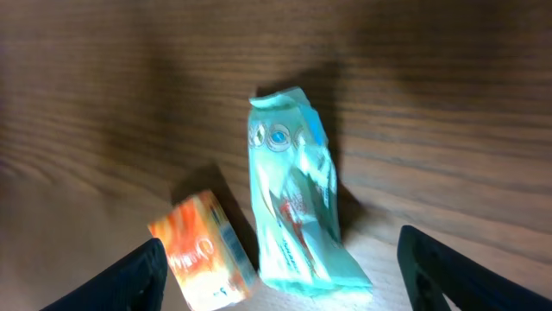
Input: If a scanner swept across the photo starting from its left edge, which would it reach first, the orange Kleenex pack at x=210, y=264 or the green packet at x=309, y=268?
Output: the orange Kleenex pack
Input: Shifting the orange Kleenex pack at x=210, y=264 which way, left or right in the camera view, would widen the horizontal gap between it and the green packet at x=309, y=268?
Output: left
